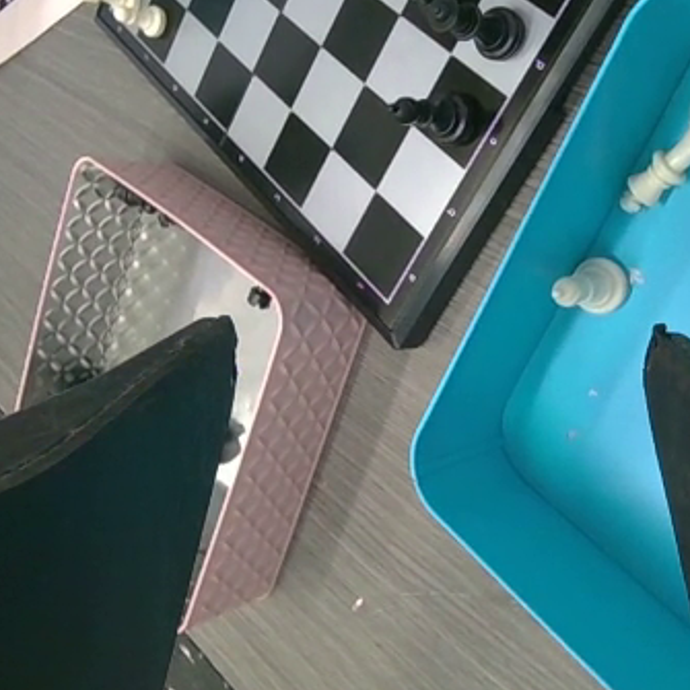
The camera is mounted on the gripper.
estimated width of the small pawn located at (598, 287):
1.8 cm
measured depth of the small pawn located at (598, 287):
27.4 cm
